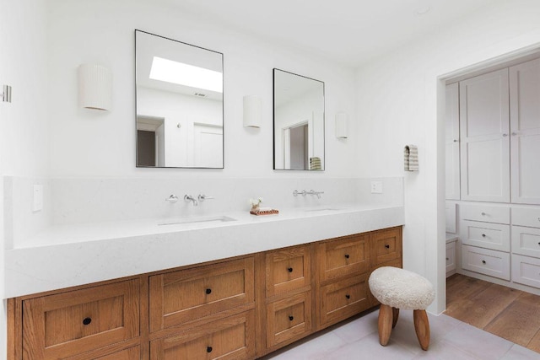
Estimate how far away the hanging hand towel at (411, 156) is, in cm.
223.6
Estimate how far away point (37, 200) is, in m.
1.259
